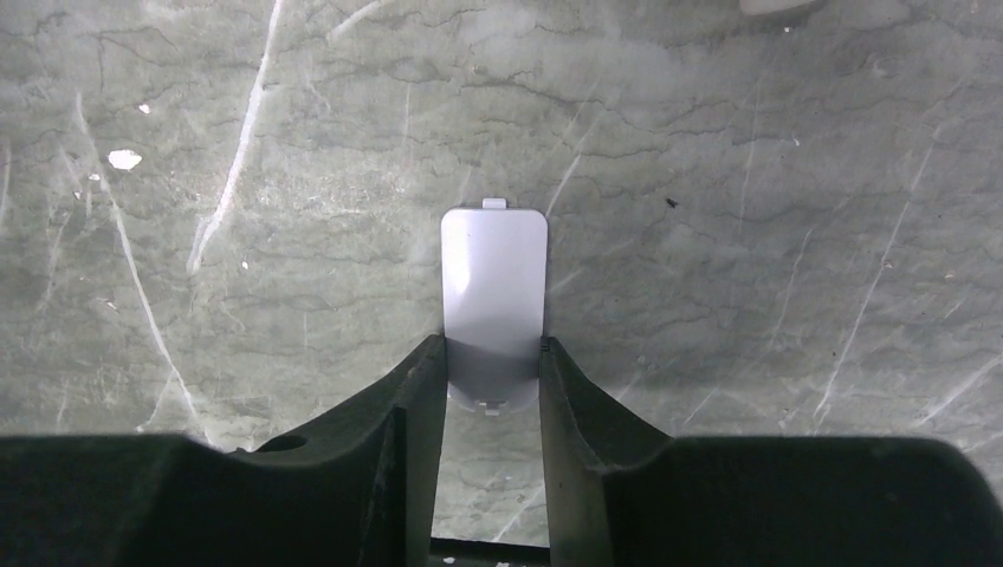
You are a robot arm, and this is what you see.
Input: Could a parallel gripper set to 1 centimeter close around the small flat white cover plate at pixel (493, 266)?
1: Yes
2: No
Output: 2: No
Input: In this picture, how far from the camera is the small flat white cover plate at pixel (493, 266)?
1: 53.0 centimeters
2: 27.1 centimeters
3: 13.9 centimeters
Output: 3: 13.9 centimeters
